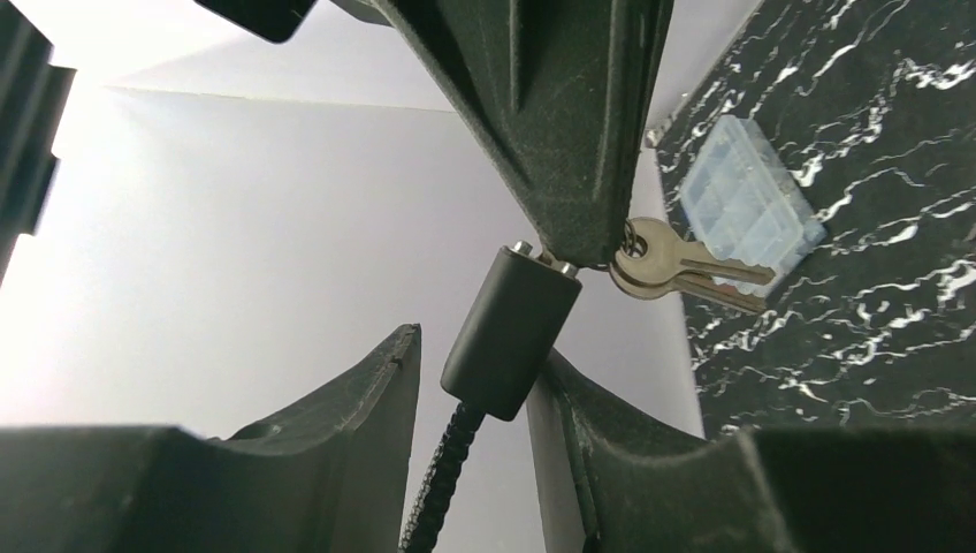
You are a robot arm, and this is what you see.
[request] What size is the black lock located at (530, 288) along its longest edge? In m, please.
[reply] About 0.03 m, I think.
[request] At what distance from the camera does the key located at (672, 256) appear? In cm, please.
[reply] That's 10 cm.
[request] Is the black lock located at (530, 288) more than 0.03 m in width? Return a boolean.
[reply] False
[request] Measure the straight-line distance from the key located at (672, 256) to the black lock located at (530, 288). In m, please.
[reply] roughly 0.03 m
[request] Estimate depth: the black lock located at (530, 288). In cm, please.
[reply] The black lock located at (530, 288) sits about 10 cm away.
